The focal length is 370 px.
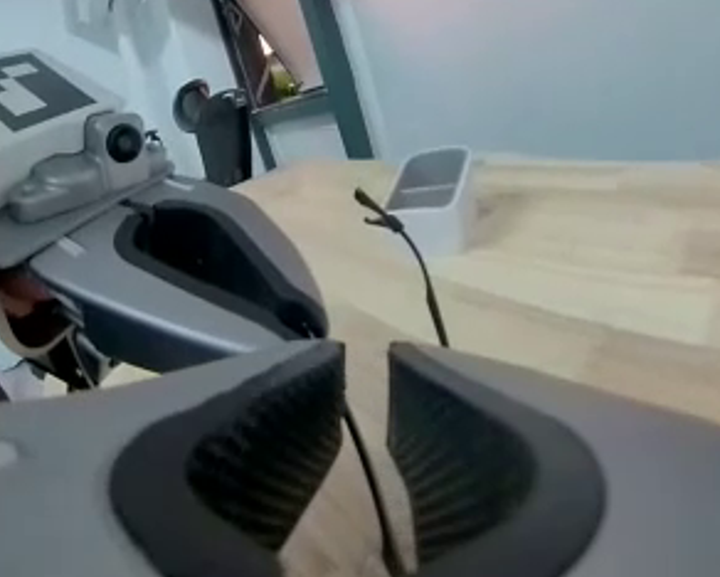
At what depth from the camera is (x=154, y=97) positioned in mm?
2132

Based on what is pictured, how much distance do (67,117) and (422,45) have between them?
1147 mm

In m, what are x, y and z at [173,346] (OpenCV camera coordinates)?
(-0.059, 0.021, 0.116)

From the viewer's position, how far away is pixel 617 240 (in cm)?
33.1

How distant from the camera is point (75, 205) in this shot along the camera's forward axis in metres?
0.131

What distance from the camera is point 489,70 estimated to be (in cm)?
87.8

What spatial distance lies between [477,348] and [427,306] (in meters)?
0.074

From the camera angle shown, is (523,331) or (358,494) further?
(523,331)

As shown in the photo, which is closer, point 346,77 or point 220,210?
point 220,210

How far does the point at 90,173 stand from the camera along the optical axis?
13.3cm

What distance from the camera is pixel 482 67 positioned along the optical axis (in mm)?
888

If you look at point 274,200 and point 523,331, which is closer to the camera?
point 523,331

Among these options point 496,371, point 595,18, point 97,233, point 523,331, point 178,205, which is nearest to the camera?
point 496,371

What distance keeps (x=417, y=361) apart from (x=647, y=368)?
0.696 ft

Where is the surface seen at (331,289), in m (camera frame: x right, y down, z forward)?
(-0.032, 0.002, 0.435)

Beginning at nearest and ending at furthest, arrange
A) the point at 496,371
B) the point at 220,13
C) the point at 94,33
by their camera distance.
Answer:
the point at 496,371 → the point at 220,13 → the point at 94,33

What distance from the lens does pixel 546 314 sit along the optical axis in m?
0.298

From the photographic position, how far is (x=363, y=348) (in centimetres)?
34.0

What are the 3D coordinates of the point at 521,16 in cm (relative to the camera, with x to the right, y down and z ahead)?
(42.2, -65.7, 71.2)

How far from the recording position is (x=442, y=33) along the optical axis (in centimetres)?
90.2

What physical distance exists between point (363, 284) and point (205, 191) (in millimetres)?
269

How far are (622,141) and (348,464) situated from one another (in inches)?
36.61

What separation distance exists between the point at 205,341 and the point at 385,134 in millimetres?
1393
